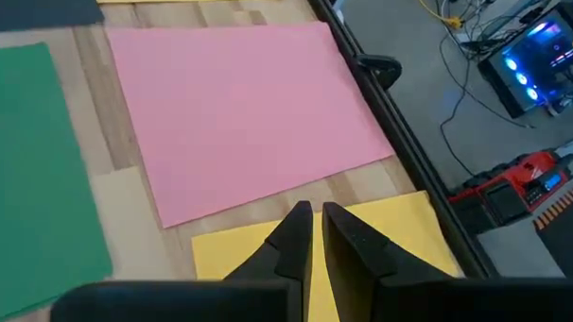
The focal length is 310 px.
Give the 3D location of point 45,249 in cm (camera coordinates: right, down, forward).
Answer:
(-18.8, 6.9, 24.0)

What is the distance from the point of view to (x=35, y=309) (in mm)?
224

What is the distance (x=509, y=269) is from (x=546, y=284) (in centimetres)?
200.8

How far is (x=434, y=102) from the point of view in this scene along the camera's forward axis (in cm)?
200.3

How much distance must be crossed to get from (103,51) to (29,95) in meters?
0.084

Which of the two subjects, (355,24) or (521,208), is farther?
(355,24)

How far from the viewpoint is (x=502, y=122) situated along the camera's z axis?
7.205 ft

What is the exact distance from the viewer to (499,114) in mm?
2221

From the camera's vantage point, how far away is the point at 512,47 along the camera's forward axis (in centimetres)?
219.8

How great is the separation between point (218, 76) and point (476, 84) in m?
2.466

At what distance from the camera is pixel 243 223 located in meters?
0.307

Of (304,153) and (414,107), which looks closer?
(304,153)

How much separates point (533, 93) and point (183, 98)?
265.2cm

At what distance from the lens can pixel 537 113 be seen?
2.426 metres

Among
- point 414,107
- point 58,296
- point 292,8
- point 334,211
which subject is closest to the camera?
point 334,211

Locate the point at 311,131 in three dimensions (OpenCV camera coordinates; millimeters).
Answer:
(31, -37, 387)

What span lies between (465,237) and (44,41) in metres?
0.525

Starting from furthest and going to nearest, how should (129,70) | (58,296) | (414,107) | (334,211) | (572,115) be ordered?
1. (572,115)
2. (414,107)
3. (129,70)
4. (58,296)
5. (334,211)

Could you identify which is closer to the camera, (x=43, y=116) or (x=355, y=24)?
(x=43, y=116)

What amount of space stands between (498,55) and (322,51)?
2464mm

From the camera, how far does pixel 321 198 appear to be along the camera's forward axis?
35.2 cm

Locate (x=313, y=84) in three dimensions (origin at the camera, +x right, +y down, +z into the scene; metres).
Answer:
(0.037, -0.105, 0.423)

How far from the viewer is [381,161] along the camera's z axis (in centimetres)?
41.1
